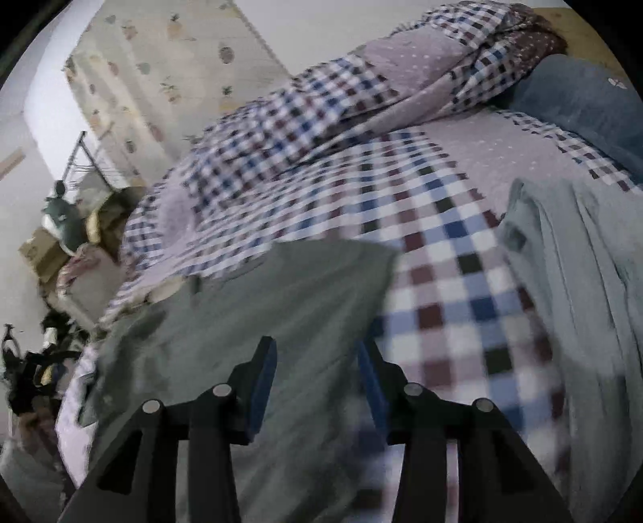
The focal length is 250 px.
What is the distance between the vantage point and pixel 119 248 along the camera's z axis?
1167 mm

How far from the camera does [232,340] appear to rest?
27.2 cm

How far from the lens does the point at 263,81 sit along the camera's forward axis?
812mm

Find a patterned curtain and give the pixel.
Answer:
(161, 73)

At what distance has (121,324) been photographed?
15.27 inches

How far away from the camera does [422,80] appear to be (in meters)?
0.394

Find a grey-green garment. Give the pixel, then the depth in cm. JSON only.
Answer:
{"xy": [257, 306], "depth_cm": 28.9}

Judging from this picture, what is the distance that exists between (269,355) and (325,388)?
0.091 m

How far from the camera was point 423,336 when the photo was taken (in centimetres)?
18.4

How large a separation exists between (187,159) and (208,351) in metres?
0.697

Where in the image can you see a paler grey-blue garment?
(571, 258)

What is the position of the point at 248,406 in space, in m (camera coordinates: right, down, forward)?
(-0.022, 0.041, 0.070)

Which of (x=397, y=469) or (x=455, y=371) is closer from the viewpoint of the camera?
(x=397, y=469)

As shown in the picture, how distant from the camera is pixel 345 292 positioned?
9.45 inches

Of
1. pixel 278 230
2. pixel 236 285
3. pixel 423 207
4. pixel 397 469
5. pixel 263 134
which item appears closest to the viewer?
pixel 397 469

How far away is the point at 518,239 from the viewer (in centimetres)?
15.2

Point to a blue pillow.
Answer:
[579,101]

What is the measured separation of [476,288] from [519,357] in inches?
2.92

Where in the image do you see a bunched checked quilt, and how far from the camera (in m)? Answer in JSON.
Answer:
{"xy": [322, 105], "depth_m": 0.474}

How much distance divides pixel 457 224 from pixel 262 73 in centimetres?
107.5

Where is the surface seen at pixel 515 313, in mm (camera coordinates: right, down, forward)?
(164, 28, 155)

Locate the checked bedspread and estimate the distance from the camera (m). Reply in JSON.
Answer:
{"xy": [434, 225], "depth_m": 0.253}

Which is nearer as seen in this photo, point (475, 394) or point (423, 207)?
point (475, 394)
